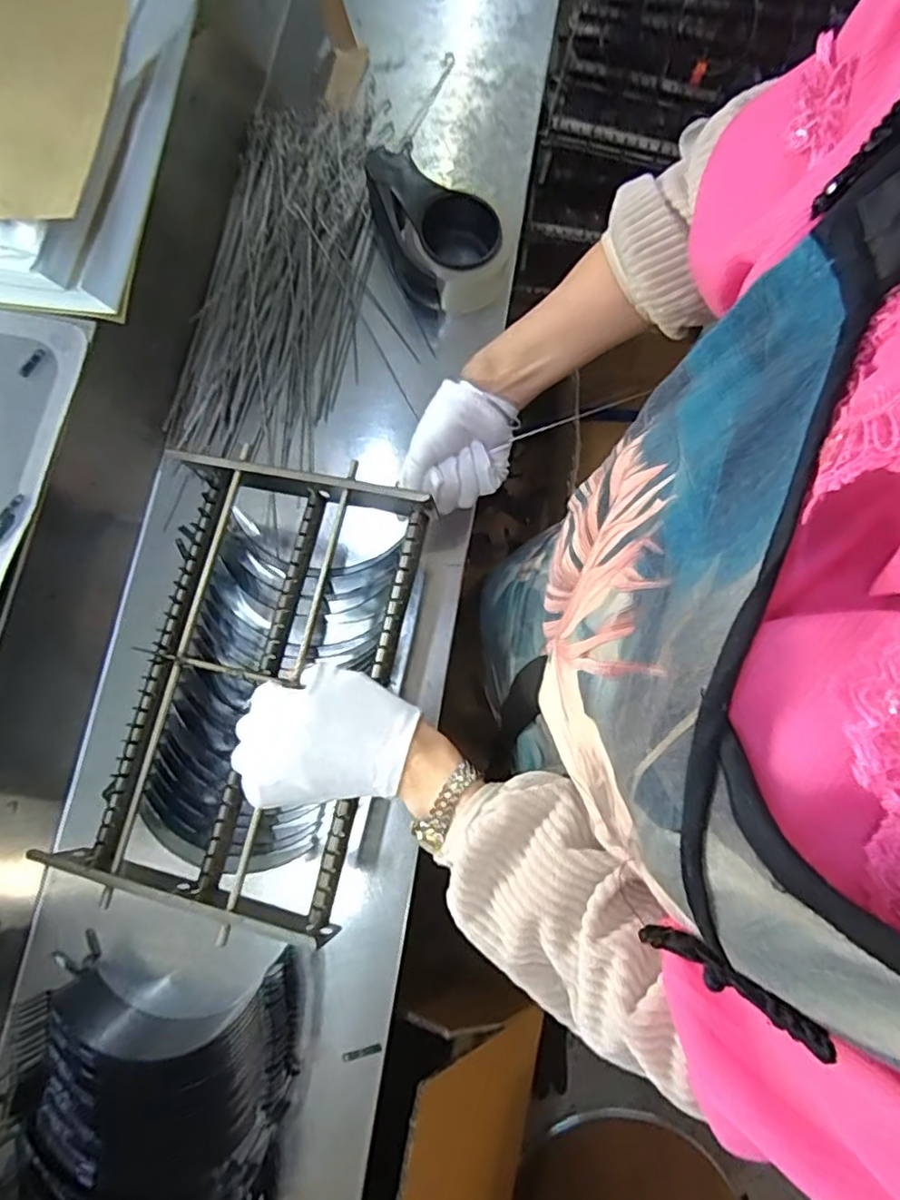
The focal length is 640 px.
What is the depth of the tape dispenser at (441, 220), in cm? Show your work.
Endpoints: (409, 153), (409, 301)
Actual size ≈ 14.4 cm
Size in pixels = 301 - 153 = 148 px
Distance from the camera = focal length * actual size / size in pixels = 640 * 14.4 / 148 = 62.3 cm
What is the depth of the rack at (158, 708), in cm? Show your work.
Endpoints: (354, 464), (196, 911)
Actual size ≈ 34.8 cm
Size in pixels = sqrt((354 - 196)^2 + (911 - 464)^2) = 474 px
Distance from the camera = focal length * actual size / size in pixels = 640 * 34.8 / 474 = 47.0 cm
